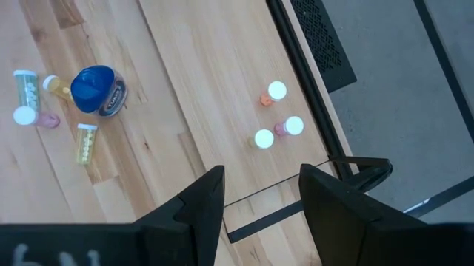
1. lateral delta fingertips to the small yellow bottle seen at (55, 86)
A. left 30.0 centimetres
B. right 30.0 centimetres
A.
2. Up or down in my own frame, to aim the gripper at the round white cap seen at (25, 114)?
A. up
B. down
B.
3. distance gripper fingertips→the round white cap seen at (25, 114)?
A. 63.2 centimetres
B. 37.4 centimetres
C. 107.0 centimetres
B.
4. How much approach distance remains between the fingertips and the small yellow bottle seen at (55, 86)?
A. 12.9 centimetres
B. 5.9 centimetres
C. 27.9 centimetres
C.
